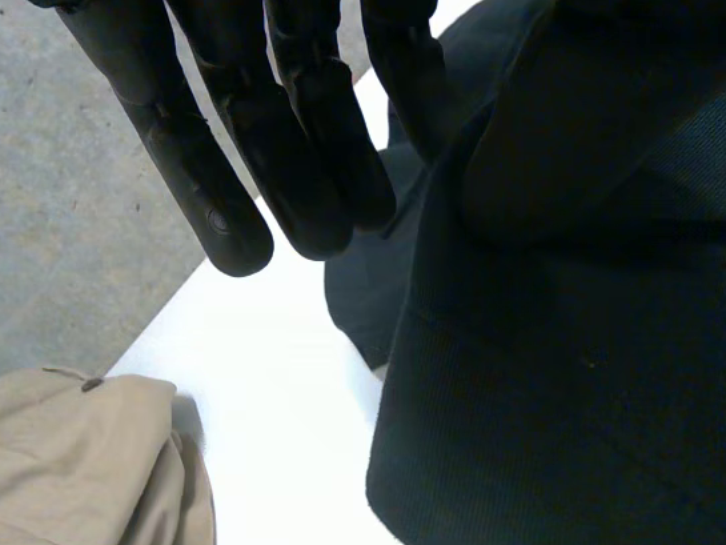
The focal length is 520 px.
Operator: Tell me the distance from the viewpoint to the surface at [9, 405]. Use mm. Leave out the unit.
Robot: 419
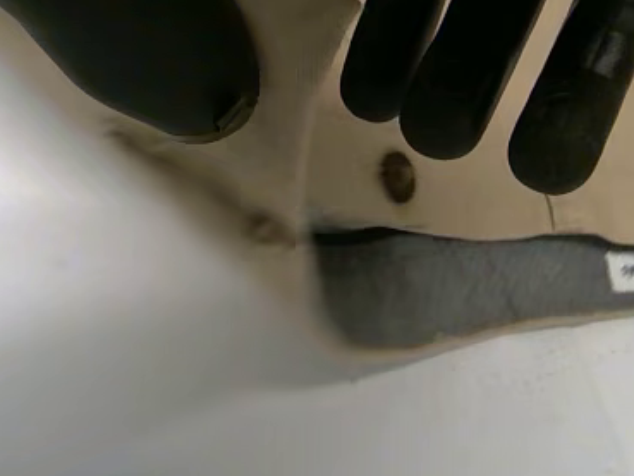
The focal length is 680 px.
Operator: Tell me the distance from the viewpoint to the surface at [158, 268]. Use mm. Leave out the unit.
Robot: 216
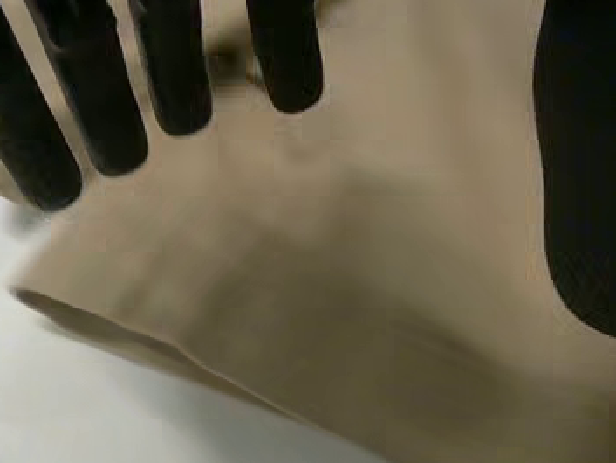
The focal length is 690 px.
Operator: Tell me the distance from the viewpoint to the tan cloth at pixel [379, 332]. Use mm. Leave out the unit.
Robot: 200
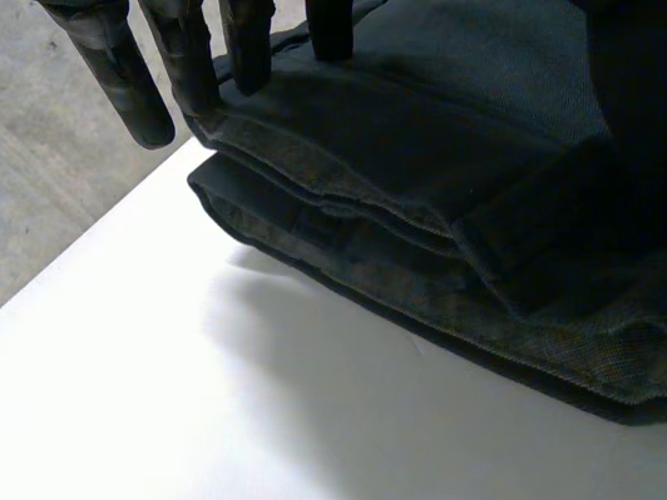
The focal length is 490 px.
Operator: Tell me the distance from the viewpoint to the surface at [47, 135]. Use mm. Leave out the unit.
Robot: 500
